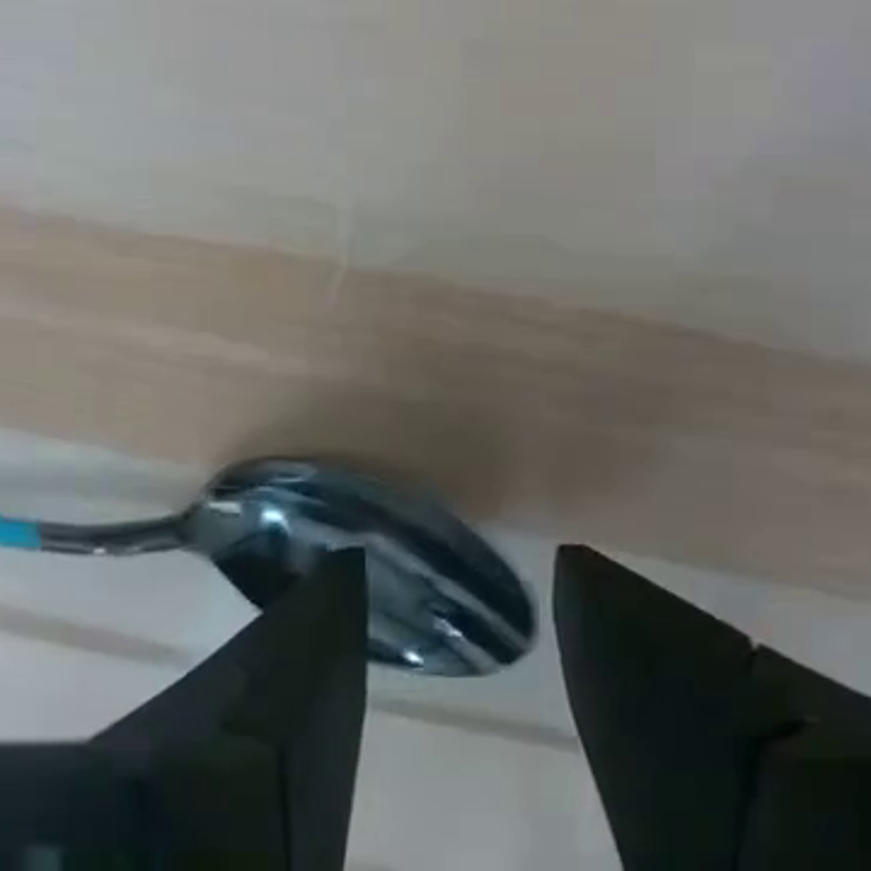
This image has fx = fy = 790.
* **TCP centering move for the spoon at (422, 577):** 6 mm to the left / 0 mm down
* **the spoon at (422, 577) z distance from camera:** 109 mm
